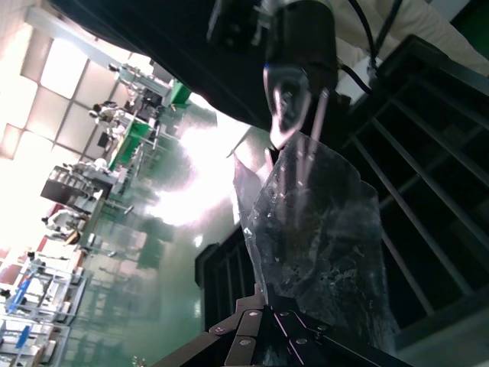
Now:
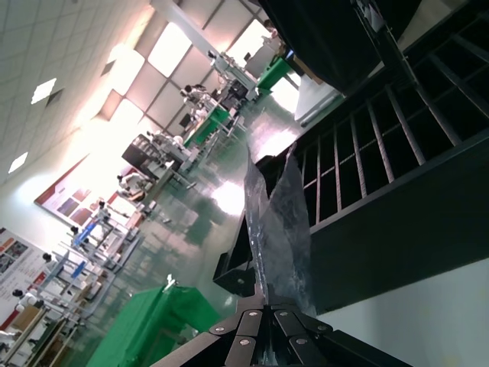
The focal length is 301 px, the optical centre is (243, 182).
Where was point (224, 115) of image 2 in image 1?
[144, 129]
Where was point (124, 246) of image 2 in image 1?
[71, 291]
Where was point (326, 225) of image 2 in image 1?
out of view
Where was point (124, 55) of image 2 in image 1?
[10, 83]
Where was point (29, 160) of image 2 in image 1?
out of view
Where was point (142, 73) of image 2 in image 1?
[39, 100]
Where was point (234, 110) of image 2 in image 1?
[153, 120]
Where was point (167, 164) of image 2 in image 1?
[96, 195]
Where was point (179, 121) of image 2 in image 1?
[97, 142]
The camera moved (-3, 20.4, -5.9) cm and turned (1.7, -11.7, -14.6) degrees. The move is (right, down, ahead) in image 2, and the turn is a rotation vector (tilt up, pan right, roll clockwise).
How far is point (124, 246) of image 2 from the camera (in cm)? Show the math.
Same point in image 1: (71, 291)
Lens distortion: small
Without the rotation = (71, 291) rotated by (-1.7, 11.7, 14.6) degrees = (123, 255)
Disparity in y = 255 − 246 = 9 px, too small to triangulate
Depth ≈ 742.4 cm
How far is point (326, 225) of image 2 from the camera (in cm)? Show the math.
Same point in image 1: out of view, so can't triangulate
Depth ≈ 36.4 cm
